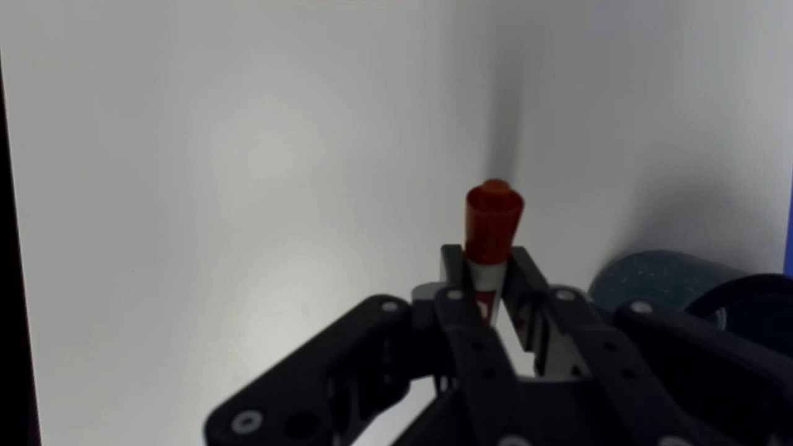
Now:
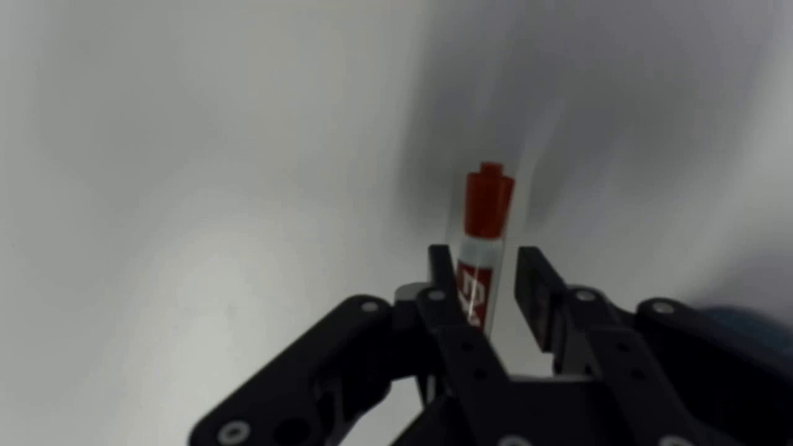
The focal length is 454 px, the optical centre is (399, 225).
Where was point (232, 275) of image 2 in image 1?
[302, 277]
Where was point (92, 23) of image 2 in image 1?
[199, 139]
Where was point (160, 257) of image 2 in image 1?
[256, 274]
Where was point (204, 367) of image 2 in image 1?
[294, 343]
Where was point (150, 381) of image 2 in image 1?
[261, 358]
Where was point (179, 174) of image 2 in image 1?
[261, 219]
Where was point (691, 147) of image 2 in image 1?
[590, 136]
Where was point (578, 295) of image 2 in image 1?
on the gripper
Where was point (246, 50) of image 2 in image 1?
[289, 135]
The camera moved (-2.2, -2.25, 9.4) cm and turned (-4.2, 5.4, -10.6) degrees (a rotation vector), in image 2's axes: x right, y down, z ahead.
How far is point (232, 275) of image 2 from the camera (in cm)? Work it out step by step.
Match in image 1: (302, 277)
Lens distortion: small
With the camera's turn undone = (302, 277) rotated by (4.2, -5.4, 10.6) degrees = (252, 221)
Disparity in y = 221 - 275 = -54 px
Pixels from centre = 221 - 225 = -4 px
Depth = (focal length · move down - pixels from centre · move ahead) / disparity = (454 · (-2.25) - (-4) · 9.4) / (-54) = (-1021.5 - (-37.6)) / (-54) = -983.9 / (-54) = 18.2 cm
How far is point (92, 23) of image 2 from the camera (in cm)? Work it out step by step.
Match in image 1: (199, 139)
Lens distortion: small
With the camera's turn undone = (199, 139) rotated by (4.2, -5.4, 10.6) degrees = (165, 57)
Disparity in x = 165 - 92 = 73 px
Pixels from centre = 165 - 399 = -234 px
Depth = (focal length · move right - pixels from centre · move ahead) / disparity = (454 · (-2.2) - (-234) · 9.4) / 73 = (-998.8 - (-2199.6)) / 73 = 1200.8 / 73 = 16.4 cm
